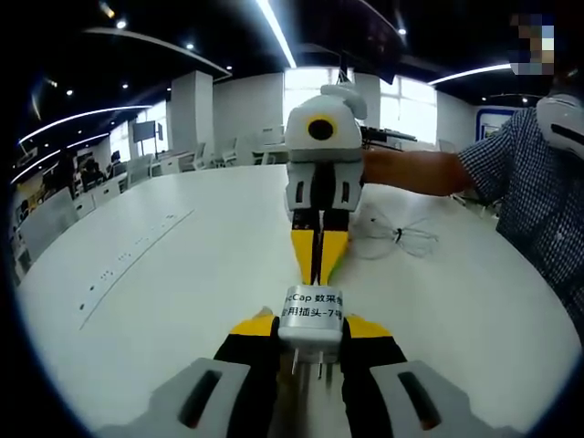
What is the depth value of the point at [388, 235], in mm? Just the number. 235
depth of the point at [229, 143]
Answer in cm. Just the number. 393.5
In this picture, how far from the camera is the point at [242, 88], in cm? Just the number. 364.7
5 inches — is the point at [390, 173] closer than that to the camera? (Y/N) N
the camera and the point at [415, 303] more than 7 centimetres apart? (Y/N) Y
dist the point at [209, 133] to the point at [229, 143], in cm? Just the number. 56.5
